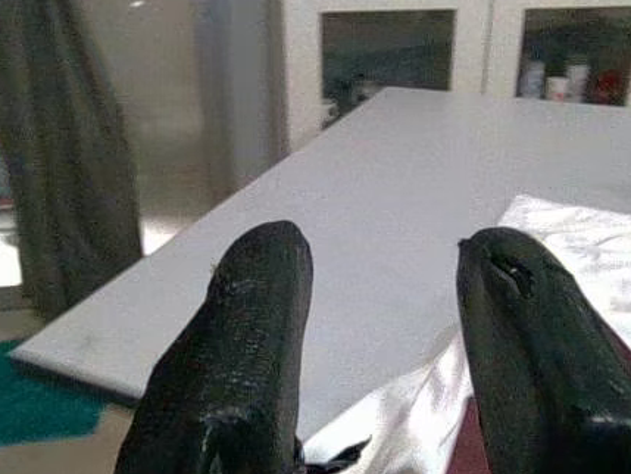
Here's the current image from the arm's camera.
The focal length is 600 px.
Q: Find the depth of pixel (22, 352). A rough figure will do. Reply in plain English.
A: 34 cm from the camera.
Q: Find the depth of pixel (205, 315). A rough figure will do. Reply in plain English.
A: 7 cm from the camera.
Q: Find the depth of pixel (584, 65). A rough figure will do. Reply in plain English.
A: 118 cm from the camera.
Q: Find the depth of pixel (314, 429). A rough figure will do. Reply in plain English.
A: 27 cm from the camera.
Q: Find the depth of pixel (24, 59). A rough figure will do. Reply in plain English.
A: 119 cm from the camera.
Q: Find the depth of pixel (391, 106). A rough figure will do. Reply in plain English.
A: 85 cm from the camera.
